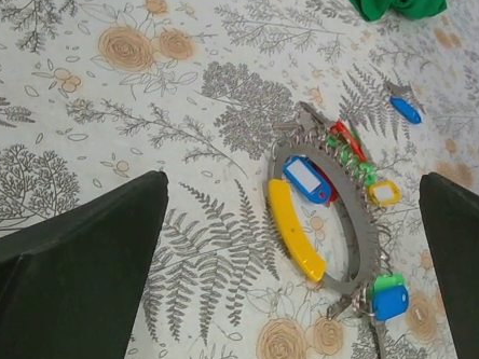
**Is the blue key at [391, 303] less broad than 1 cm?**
nope

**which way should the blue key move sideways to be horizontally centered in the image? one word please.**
left

